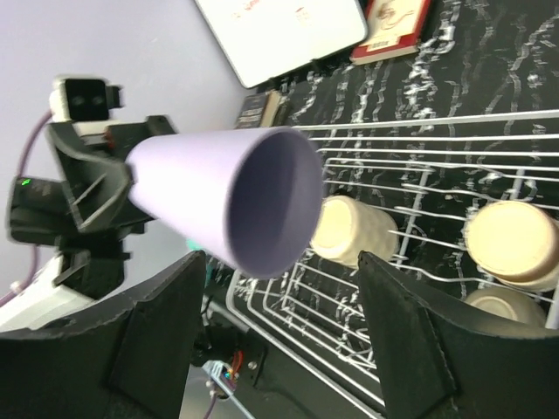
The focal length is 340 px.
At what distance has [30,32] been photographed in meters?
0.658

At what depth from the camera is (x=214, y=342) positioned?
2.023ft

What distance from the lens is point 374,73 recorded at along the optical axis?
620 mm

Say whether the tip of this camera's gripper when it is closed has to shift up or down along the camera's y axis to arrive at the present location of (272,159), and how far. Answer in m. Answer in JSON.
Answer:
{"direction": "up", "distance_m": 0.054}

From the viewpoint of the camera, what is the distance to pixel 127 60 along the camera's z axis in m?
0.766

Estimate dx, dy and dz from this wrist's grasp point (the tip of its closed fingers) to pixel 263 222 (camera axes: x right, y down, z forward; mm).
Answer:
(-11, -13, 79)

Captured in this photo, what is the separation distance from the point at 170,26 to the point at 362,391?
861mm

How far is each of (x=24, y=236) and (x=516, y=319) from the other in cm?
46.8

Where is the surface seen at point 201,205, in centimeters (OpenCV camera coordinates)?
(-4.2, -0.4, 17.7)

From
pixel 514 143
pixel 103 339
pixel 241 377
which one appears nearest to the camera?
pixel 103 339

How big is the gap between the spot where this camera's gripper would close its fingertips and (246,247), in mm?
68

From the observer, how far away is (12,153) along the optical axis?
2.191 feet

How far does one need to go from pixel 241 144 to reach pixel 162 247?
0.768 metres

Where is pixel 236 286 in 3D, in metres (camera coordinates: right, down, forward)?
(-0.099, 0.156, 0.727)

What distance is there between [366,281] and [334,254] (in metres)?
0.290

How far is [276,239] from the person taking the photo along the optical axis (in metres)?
0.220

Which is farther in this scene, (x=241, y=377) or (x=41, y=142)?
(x=41, y=142)

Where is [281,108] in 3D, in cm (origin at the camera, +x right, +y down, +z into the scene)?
(-0.3, -24.9, 81.3)

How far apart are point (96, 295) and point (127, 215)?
0.179 metres

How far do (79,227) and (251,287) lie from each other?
0.451m

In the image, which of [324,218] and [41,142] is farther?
[41,142]

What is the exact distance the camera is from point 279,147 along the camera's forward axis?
0.209 metres

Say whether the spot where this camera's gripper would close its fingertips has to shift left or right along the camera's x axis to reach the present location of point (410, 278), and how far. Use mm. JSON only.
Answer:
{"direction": "right", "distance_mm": 42}

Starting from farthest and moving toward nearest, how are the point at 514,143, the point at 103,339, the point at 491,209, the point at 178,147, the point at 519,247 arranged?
the point at 514,143
the point at 491,209
the point at 519,247
the point at 178,147
the point at 103,339

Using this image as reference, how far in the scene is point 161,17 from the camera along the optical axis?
0.796 m

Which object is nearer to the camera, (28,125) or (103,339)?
(103,339)

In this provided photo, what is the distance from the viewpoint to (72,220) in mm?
349
